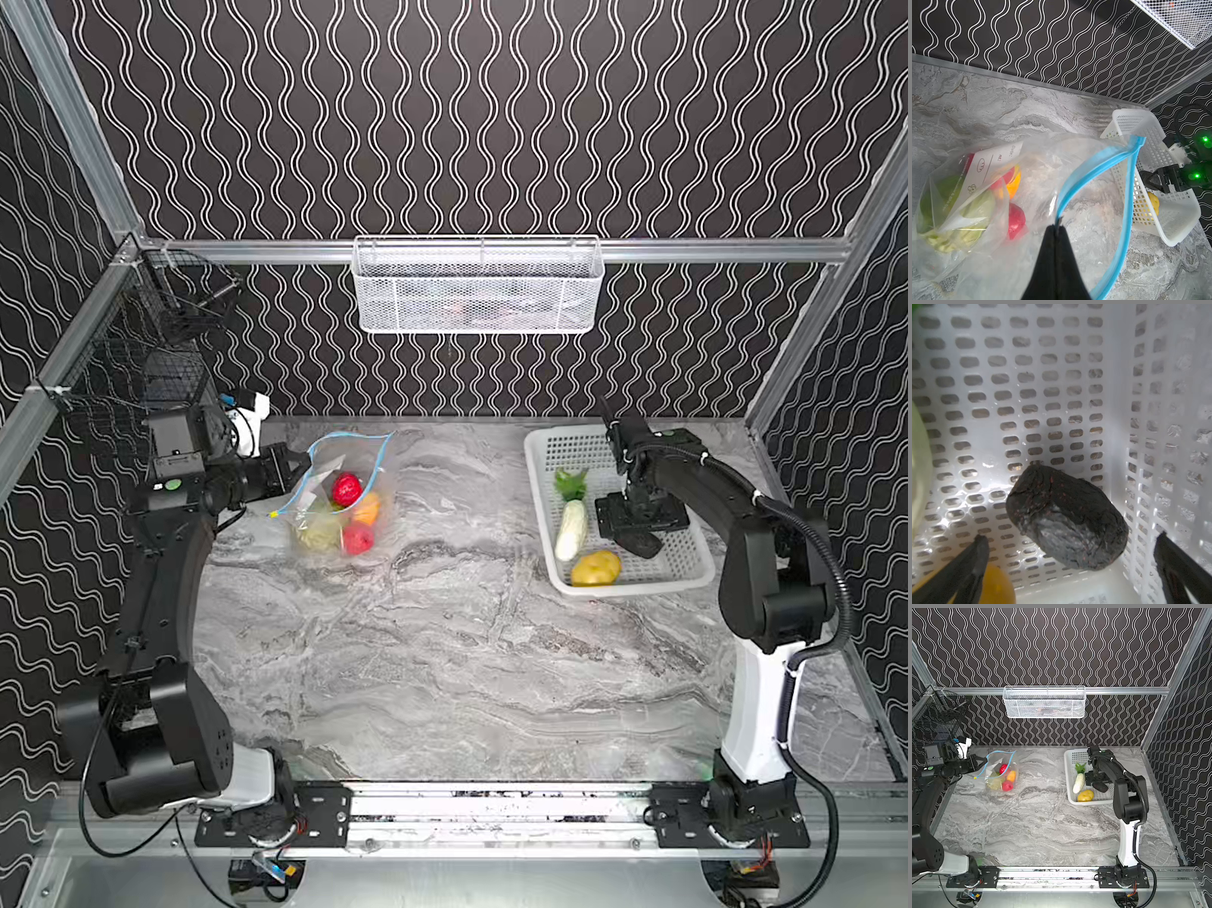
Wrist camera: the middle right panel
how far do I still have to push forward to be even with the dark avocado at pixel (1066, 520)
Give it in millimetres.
Roughly 10 millimetres.
